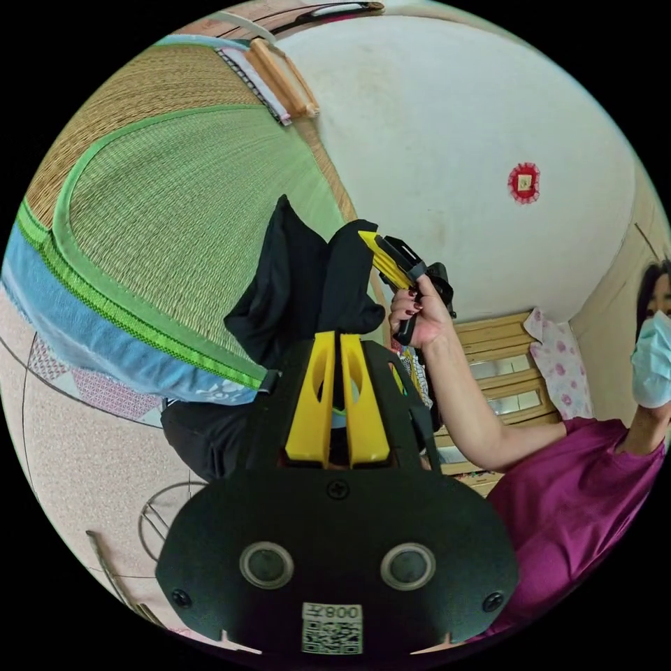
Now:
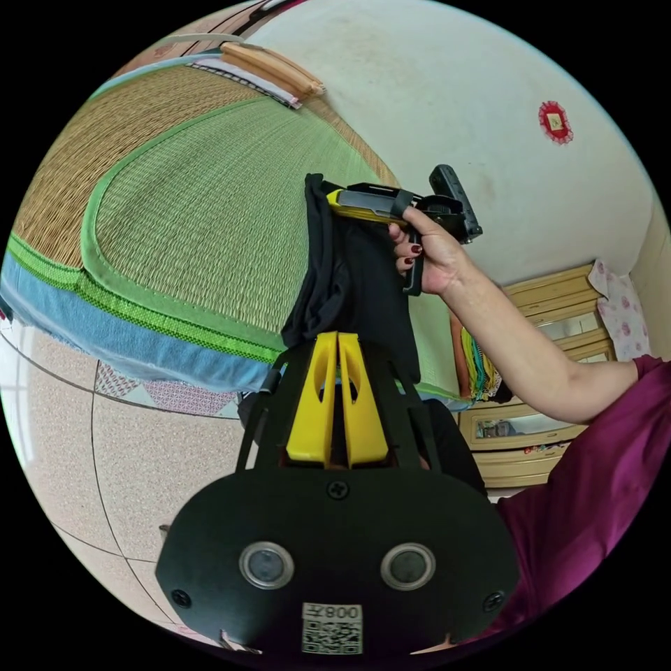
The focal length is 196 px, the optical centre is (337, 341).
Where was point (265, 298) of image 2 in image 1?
[202, 301]
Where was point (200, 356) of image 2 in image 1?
[131, 347]
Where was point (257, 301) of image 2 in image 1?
[194, 303]
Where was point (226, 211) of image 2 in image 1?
[186, 210]
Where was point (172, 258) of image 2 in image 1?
[126, 244]
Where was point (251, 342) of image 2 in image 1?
[180, 343]
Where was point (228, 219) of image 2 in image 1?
[185, 218]
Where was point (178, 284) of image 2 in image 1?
[125, 271]
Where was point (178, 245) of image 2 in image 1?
[135, 232]
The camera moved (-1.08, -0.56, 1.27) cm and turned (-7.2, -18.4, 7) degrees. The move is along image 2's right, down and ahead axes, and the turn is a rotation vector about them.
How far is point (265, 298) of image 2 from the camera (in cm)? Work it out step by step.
Match in image 1: (202, 301)
Lens distortion: too large to triangulate
Estimated depth ≈ 17.9 cm
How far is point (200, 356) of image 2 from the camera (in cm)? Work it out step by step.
Match in image 1: (131, 347)
Lens distortion: too large to triangulate
Estimated depth ≈ 14.3 cm
